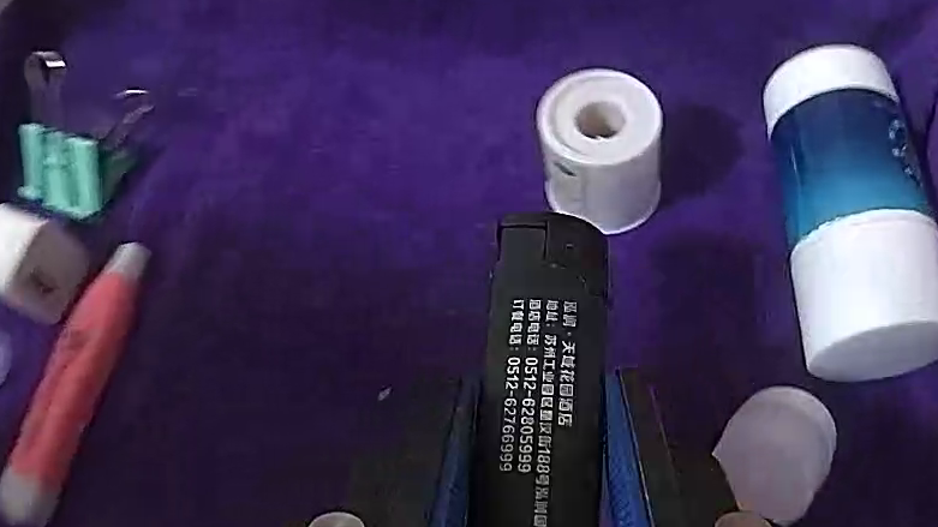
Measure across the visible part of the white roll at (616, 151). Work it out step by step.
Real size ≈ 2.7 cm
Edge pixels: (542, 151), (659, 151)
Size in the image = 659 − 542 = 117 px
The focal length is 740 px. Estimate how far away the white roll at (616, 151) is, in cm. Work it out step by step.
Depth = focal length × real size ÷ size in the image = 740 × 2.7 ÷ 117 = 17.1 cm
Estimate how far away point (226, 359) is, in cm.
18.1
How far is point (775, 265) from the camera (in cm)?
17.7
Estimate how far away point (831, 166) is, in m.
0.156
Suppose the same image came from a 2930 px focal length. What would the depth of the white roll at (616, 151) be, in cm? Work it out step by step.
Depth = focal length × real size ÷ size in the image = 2930 × 2.7 ÷ 117 = 67.6 cm
